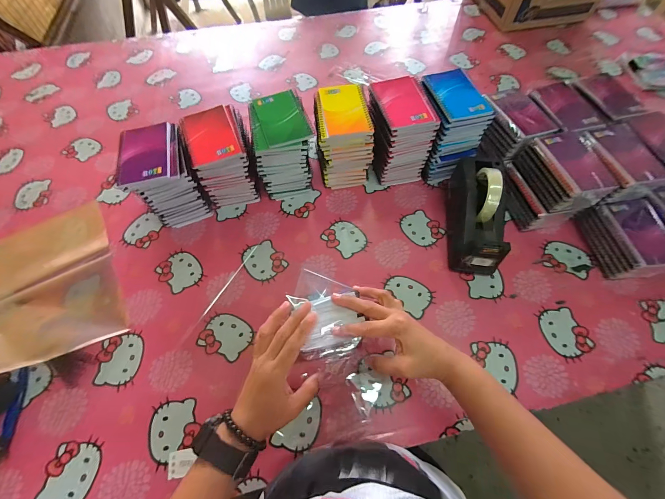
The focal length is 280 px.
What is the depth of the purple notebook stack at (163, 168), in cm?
54.2
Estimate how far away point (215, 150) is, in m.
0.51
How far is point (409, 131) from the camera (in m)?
0.53
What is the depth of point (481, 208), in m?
0.47
